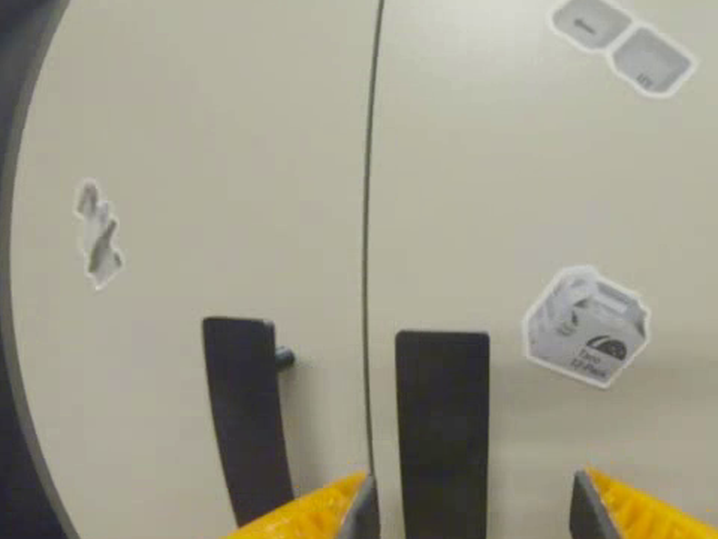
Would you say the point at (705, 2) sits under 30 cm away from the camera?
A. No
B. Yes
B
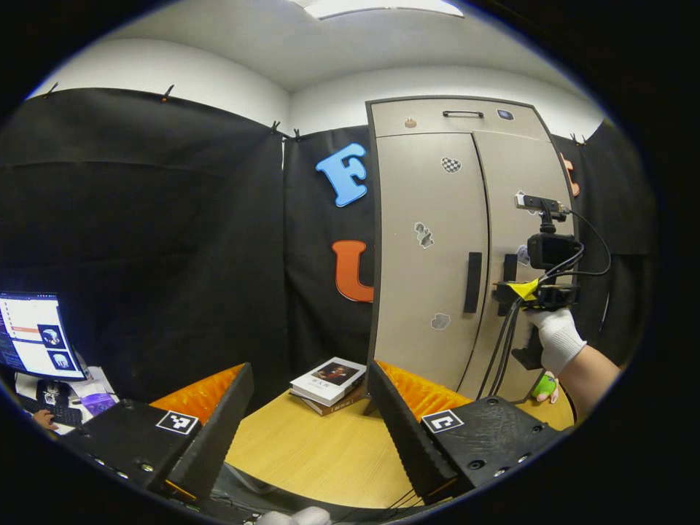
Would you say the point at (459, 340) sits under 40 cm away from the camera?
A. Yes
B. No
B
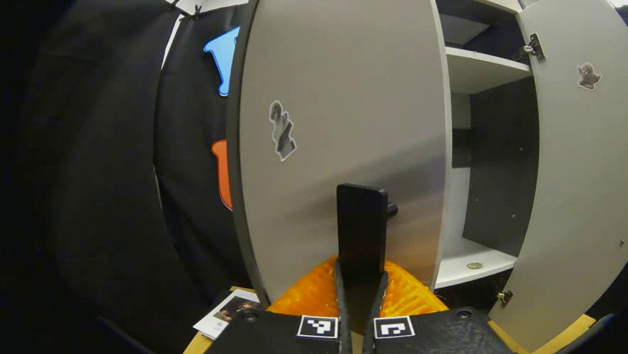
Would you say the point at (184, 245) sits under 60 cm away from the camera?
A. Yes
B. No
B
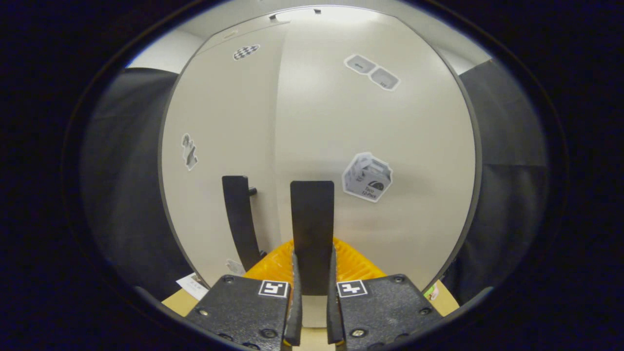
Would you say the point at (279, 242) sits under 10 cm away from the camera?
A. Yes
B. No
B
